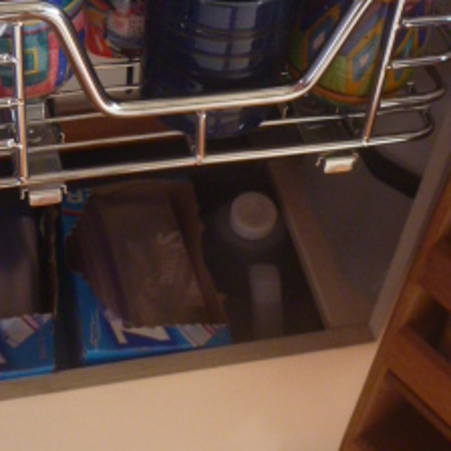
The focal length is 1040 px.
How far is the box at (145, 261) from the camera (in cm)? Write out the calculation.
Endpoints: (126, 183), (154, 356)
Actual span ≈ 15.7 cm
Span in the image = √((154 − 126)² + (356 − 183)²) = 175 px
Distance from the camera = focal length × actual span / span in the image = 1040 × 15.7 / 175 = 93.3 cm
